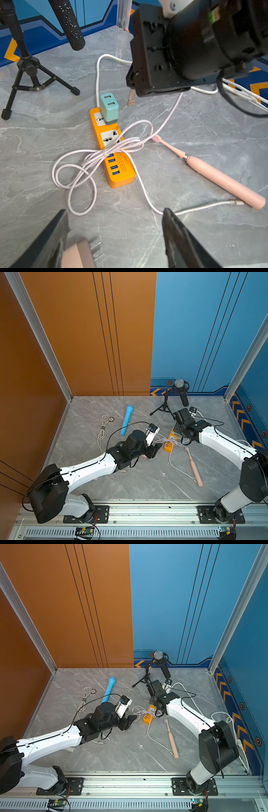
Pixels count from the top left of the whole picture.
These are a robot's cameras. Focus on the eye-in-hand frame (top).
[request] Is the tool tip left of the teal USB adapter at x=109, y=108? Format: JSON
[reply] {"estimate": false}
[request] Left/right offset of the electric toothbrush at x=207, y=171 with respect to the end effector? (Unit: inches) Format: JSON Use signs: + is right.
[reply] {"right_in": 6.9}
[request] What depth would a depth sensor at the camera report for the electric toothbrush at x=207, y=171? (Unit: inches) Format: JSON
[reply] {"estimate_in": 11.3}
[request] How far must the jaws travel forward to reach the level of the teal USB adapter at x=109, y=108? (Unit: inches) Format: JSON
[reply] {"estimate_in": 7.8}
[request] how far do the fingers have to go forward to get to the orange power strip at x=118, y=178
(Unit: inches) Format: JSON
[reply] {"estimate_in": 5.0}
